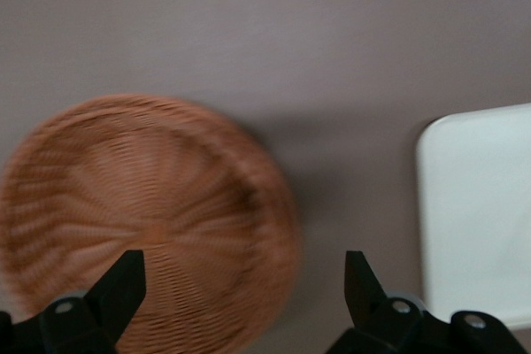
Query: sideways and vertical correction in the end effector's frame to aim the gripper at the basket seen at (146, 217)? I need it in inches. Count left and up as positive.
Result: 4.8, -2.3
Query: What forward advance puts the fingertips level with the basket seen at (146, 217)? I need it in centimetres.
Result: 19.8
